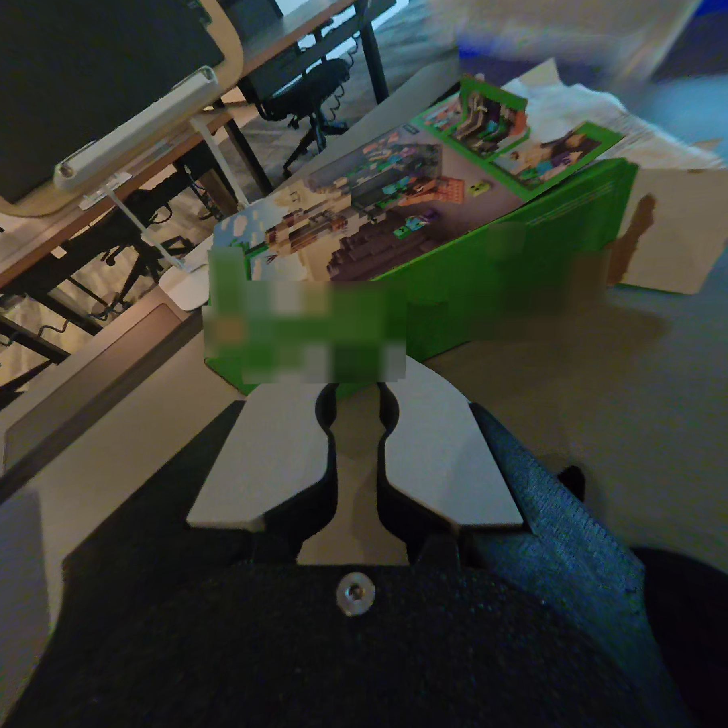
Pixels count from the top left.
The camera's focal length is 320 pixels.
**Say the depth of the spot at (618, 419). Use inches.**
about 7.3 inches

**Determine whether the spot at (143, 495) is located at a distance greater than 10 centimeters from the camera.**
no

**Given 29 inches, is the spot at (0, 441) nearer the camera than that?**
yes

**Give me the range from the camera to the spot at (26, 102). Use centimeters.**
about 31.1 centimeters

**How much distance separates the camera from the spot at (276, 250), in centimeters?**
about 23.6 centimeters

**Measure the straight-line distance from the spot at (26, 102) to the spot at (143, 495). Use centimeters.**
about 46.0 centimeters

